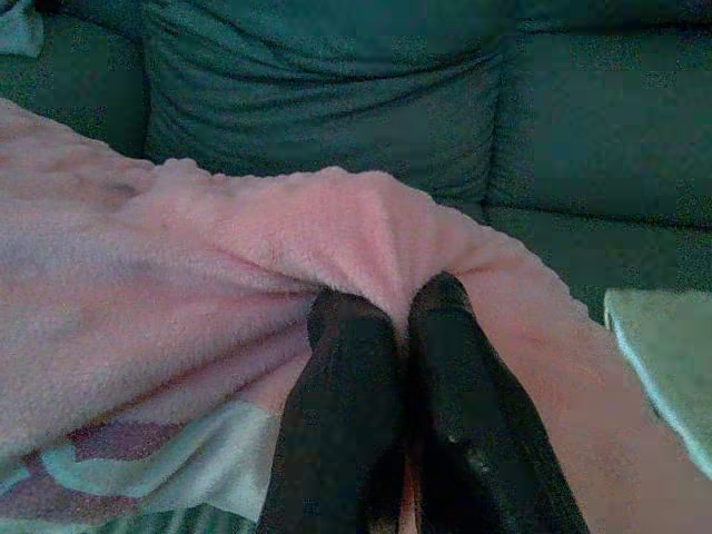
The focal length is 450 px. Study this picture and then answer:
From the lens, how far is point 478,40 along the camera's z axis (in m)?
0.571

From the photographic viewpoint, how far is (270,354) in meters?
0.098

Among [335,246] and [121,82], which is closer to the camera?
[335,246]

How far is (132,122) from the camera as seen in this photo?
63.1 centimetres

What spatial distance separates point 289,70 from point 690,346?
508 mm

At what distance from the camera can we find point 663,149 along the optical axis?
566 millimetres

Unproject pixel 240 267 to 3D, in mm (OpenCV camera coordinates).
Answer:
(-25, 1, 97)

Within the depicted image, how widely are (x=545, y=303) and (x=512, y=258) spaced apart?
0.018 m

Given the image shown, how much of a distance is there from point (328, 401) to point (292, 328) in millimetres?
40

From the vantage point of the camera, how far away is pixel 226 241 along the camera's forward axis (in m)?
0.099

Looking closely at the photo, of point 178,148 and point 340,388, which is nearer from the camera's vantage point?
point 340,388

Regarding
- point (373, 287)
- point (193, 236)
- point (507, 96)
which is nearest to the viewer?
point (373, 287)

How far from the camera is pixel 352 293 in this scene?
0.084 metres

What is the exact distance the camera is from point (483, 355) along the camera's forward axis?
0.067 meters

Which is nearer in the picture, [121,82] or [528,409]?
[528,409]

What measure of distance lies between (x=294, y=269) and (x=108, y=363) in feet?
0.124

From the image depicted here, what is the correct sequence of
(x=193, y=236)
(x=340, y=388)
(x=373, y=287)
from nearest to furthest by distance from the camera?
(x=340, y=388) < (x=373, y=287) < (x=193, y=236)

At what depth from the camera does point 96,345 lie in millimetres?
84

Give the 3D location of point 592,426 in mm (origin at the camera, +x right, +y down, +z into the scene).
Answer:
(52, 36, 99)

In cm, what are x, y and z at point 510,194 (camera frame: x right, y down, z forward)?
(21.5, -9.4, 62.5)

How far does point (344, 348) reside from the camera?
0.223 feet

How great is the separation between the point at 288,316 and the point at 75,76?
0.619 meters
